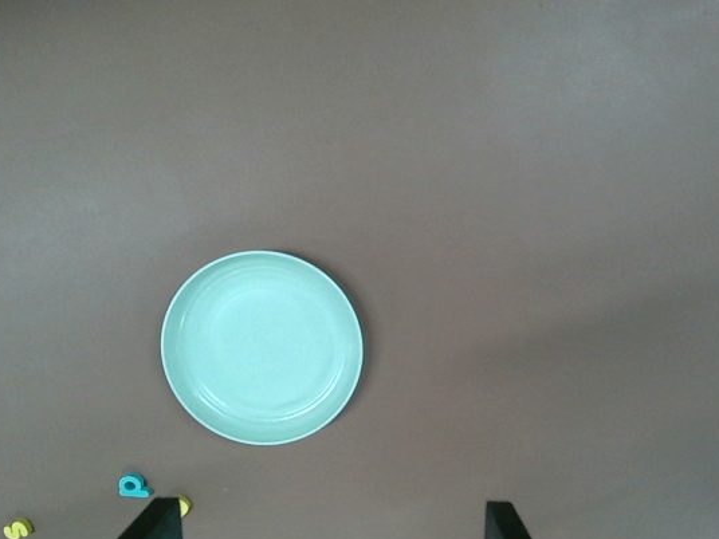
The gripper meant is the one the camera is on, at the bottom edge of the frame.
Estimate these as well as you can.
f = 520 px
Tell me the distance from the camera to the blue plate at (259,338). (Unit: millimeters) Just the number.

533

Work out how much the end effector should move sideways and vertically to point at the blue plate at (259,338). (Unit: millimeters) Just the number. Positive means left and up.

(101, 2)

